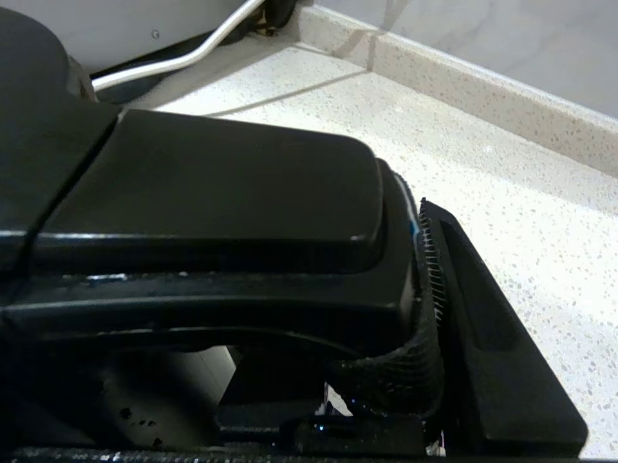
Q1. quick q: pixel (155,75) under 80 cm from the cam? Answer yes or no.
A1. yes

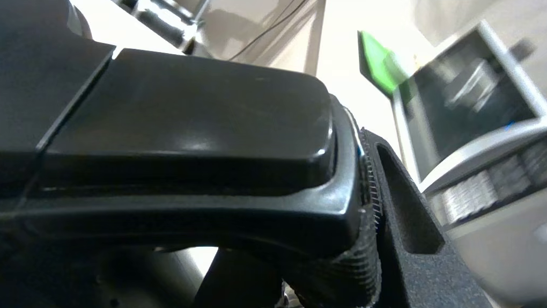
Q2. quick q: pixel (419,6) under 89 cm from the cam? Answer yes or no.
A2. no

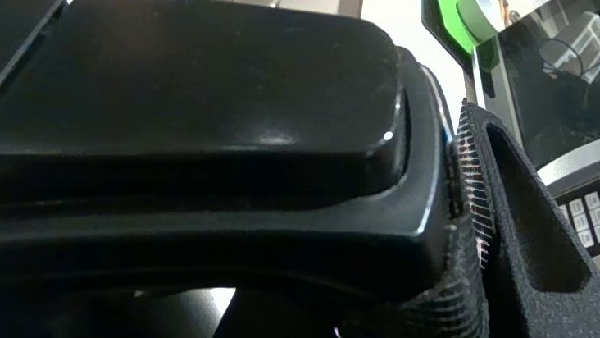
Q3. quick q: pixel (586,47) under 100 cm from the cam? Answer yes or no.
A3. yes

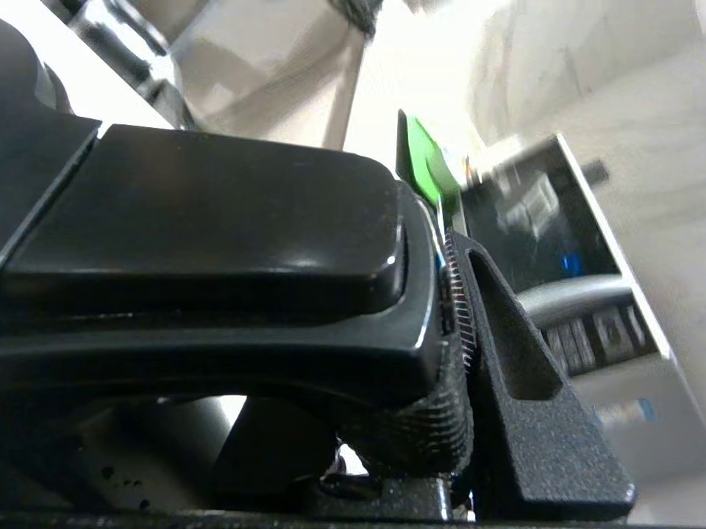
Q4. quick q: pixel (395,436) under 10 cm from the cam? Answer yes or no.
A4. yes

